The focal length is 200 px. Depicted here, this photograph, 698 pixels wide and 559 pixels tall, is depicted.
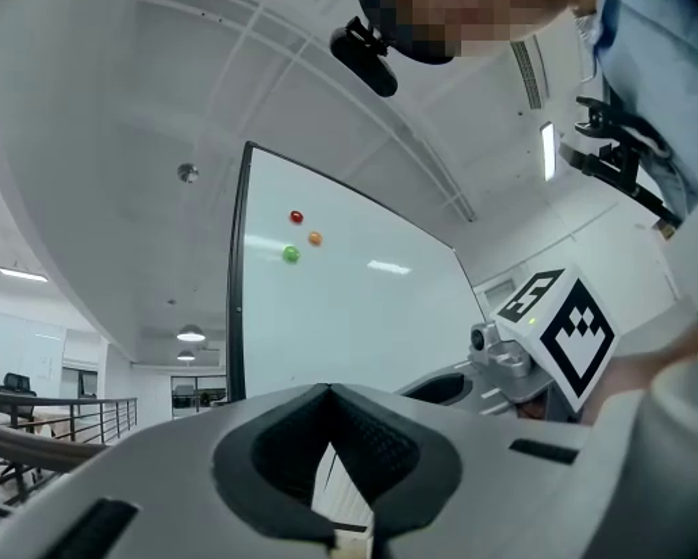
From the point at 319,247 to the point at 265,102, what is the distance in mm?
2149

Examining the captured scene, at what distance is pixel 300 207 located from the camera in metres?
0.437

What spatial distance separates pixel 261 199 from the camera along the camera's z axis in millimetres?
369

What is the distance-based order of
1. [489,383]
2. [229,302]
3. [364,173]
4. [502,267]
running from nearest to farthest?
[489,383] → [229,302] → [364,173] → [502,267]

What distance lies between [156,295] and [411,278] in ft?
14.524

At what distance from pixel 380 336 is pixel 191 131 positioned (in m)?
2.554

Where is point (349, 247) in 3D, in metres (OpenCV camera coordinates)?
(0.002, -0.078, 0.484)

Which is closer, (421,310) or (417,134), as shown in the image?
(421,310)

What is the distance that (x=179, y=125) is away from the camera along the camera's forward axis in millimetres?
1350

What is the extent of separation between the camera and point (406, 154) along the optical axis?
2.492 m

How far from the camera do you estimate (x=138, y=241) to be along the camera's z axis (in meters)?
2.066

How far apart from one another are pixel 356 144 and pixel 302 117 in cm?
72.1

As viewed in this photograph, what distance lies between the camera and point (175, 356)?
12.679 feet

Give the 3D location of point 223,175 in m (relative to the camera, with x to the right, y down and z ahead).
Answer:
(-1.443, -1.253, 1.999)

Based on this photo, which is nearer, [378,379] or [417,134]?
[378,379]

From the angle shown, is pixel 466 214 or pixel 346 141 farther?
pixel 466 214

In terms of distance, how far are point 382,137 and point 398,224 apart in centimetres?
209.3

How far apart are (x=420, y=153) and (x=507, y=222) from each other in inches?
102.43

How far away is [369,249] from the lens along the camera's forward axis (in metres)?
0.540

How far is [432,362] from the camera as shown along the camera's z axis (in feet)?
1.610

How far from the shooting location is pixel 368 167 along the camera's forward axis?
8.416 feet

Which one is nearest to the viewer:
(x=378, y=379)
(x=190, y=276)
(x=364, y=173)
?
(x=378, y=379)

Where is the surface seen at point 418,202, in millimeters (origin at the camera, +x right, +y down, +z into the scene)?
(1205, -1322, 3349)
